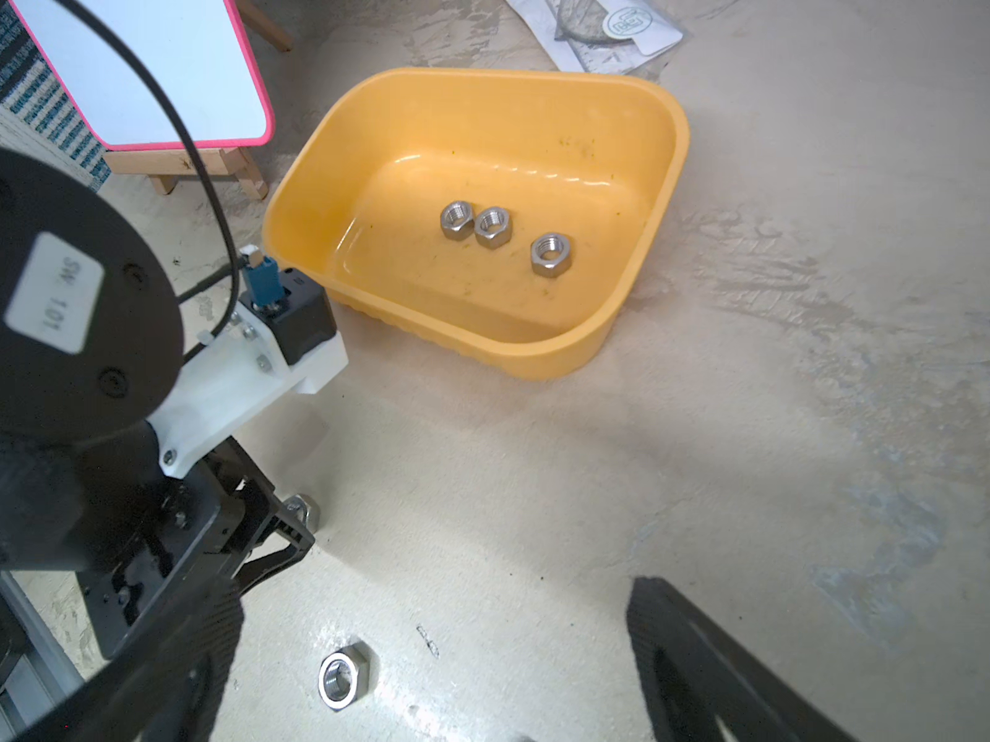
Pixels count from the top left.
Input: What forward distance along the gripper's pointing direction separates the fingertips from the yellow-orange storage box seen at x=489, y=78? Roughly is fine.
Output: The yellow-orange storage box seen at x=489, y=78: 10 in.
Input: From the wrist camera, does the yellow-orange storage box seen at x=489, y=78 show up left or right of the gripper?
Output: Right, as far as I can tell.
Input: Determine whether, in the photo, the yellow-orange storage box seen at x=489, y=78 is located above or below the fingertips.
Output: The yellow-orange storage box seen at x=489, y=78 appears above the fingertips in the photo.
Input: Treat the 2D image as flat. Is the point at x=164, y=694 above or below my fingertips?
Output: The point at x=164, y=694 appears below the fingertips in the 2D image.
